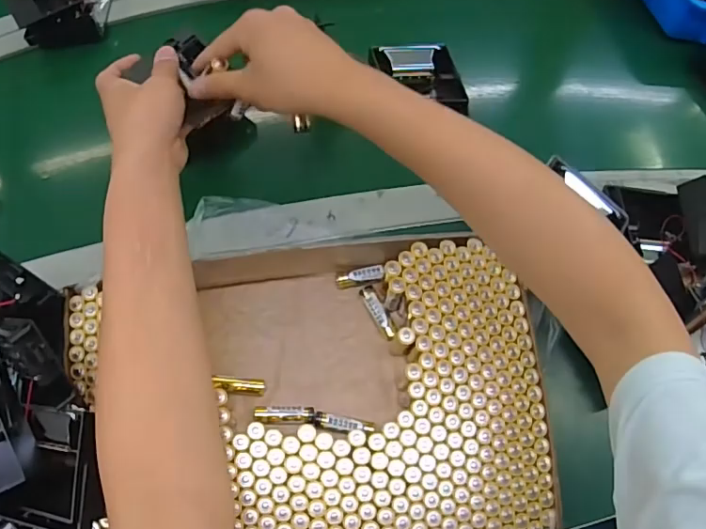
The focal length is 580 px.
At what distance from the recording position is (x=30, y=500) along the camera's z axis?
1.214ft

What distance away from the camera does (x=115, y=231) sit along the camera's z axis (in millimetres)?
384

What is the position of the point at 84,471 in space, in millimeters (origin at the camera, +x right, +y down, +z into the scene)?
(-178, 135, 336)

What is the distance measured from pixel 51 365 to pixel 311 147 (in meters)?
0.37

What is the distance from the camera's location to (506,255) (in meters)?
0.39

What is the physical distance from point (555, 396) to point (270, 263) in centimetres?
27.9

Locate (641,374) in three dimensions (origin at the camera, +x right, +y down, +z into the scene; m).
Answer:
(0.172, 0.053, 0.305)

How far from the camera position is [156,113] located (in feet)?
1.35

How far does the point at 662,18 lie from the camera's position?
733mm

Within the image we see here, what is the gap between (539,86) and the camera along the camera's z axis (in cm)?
105.1

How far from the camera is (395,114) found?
387 mm

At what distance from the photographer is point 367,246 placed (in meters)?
0.50

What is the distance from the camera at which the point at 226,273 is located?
463 mm

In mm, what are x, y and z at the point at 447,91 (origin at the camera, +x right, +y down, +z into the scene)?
(107, -188, 600)
